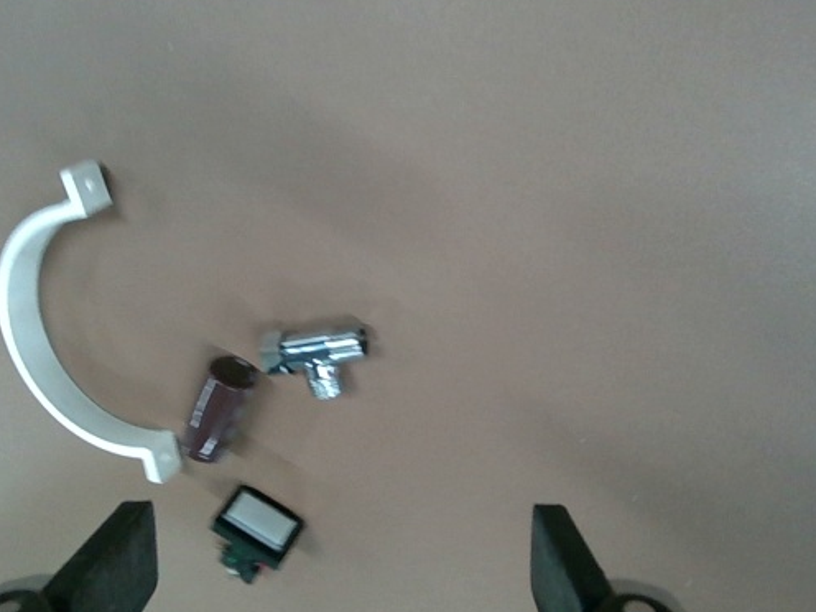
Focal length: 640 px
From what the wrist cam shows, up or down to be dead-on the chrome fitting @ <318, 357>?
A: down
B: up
B: up

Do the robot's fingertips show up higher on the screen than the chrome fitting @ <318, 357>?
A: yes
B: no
B: no

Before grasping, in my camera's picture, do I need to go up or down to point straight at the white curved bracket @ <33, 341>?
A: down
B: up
B: up

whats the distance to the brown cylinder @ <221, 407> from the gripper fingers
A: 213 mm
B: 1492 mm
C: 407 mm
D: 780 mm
A: 213 mm

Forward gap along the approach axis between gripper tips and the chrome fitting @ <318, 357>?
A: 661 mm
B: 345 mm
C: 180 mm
C: 180 mm

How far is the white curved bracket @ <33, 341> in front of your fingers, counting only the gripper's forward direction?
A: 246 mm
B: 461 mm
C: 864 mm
A: 246 mm

